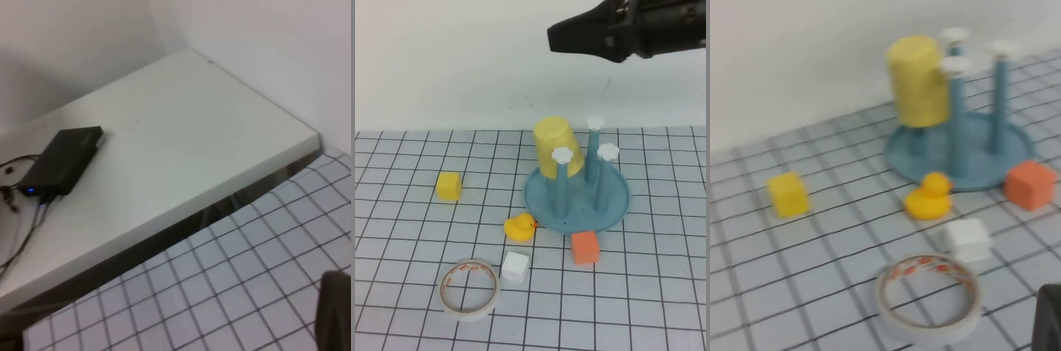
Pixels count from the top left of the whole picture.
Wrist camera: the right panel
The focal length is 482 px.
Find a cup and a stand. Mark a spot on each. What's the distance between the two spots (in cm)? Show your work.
Cup: pixel (918, 80), depth ≈ 53.3 cm
Stand: pixel (1016, 152), depth ≈ 61.2 cm
Difference in the image plane ≈ 14.8 cm
Depth difference = 61.2 − 53.3 = 7.9 cm
Total distance = √(difference in the image plane² + depth difference²) = √(14.8² + 7.9²) = 16.8 cm
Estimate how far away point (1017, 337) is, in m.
0.39
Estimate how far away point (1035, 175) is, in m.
0.51
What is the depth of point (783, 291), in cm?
44.8
